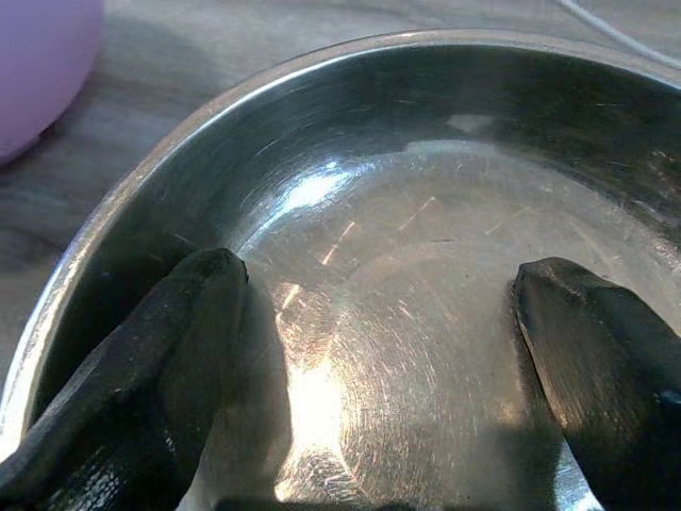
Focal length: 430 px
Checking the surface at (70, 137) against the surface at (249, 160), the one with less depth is the surface at (249, 160).
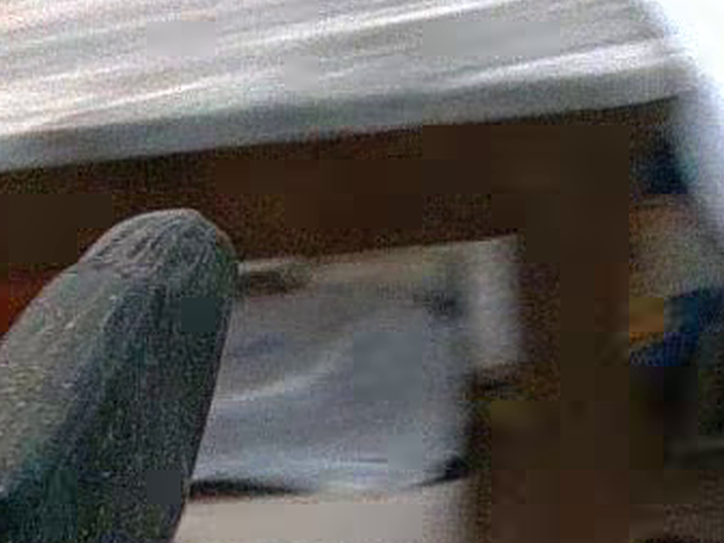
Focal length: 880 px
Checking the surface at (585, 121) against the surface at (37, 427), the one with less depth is the surface at (37, 427).
